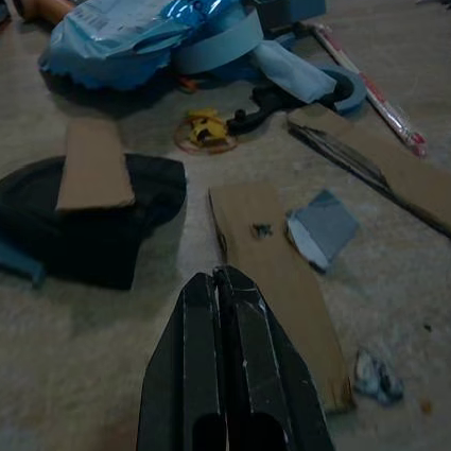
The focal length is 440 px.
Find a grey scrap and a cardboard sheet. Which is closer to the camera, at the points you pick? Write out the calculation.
Grey scrap: at (376, 381), depth: about 19.5 cm
Cardboard sheet: at (267, 257), depth: about 24.0 cm
Depths: 19.5 < 24.0
Answer: grey scrap
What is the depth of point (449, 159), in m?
0.298
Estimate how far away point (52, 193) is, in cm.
25.8
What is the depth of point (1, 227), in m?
0.248
